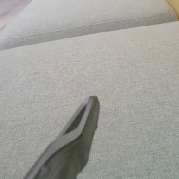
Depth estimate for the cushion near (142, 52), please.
Roughly 0.341 meters
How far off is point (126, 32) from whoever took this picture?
Roughly 0.444 meters
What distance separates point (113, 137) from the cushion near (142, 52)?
Roughly 0.169 meters
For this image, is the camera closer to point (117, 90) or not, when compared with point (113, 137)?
No
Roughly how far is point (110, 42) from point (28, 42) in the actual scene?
Roughly 0.375 meters
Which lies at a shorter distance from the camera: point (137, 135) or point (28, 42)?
Point (137, 135)
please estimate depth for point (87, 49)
Roughly 0.392 meters
